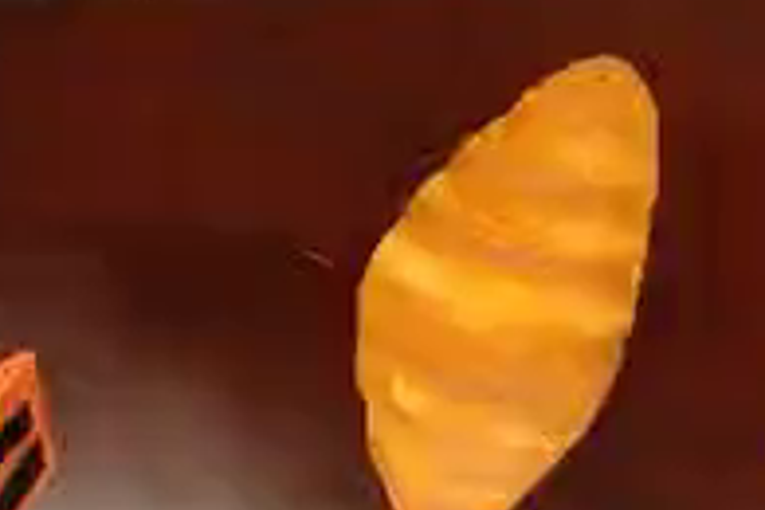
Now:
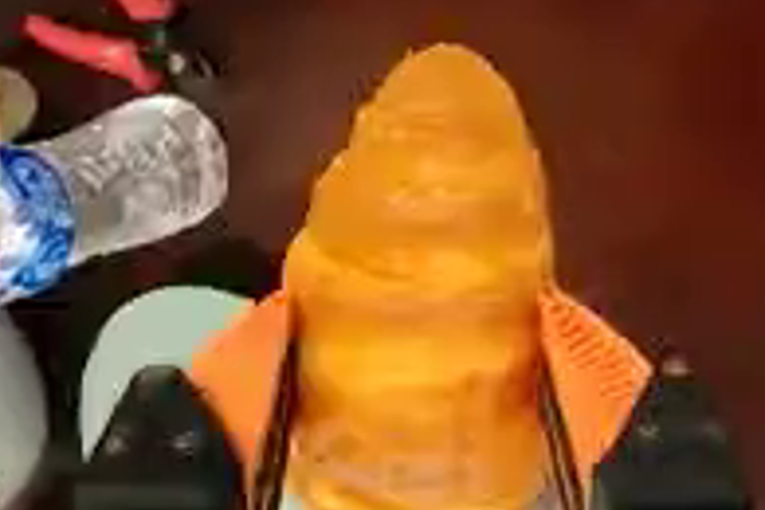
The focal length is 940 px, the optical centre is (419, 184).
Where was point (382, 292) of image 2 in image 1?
out of view
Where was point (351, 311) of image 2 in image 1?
out of view
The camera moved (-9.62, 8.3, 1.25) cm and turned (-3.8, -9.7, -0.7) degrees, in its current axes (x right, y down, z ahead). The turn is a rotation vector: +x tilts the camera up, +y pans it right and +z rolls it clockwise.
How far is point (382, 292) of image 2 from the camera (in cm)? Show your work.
In image 1: out of view, so can't triangulate
Estimated depth ≈ 17.6 cm
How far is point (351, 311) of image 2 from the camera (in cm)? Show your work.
In image 1: out of view, so can't triangulate
Estimated depth ≈ 17.9 cm
